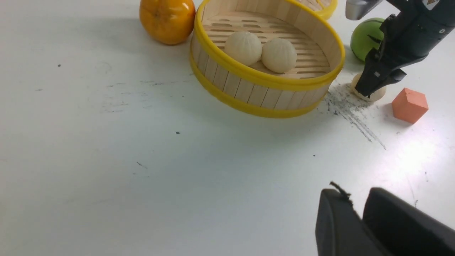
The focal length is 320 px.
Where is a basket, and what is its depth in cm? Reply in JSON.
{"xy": [269, 94], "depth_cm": 40.5}
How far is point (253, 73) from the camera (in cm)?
38.4
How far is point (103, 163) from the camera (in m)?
0.338
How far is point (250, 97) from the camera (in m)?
0.412
